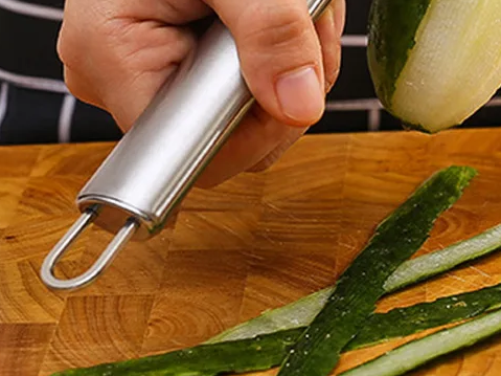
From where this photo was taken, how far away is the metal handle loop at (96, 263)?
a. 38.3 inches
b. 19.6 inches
b. 19.6 inches
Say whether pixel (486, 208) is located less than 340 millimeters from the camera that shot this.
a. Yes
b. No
b. No
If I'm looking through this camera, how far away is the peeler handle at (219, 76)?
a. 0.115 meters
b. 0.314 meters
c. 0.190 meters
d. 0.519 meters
d. 0.519 meters
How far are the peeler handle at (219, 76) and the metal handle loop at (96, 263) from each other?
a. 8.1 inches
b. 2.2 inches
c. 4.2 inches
b. 2.2 inches
